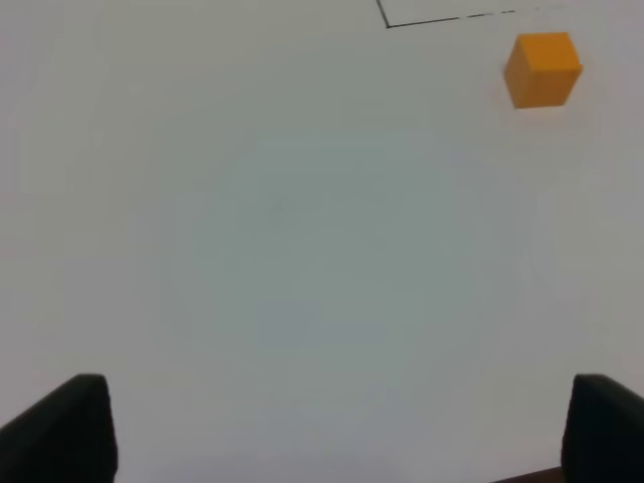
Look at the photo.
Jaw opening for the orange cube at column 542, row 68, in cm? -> That'd be about 5.5 centimetres.
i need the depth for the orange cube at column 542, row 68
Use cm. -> It's about 42.6 centimetres away.
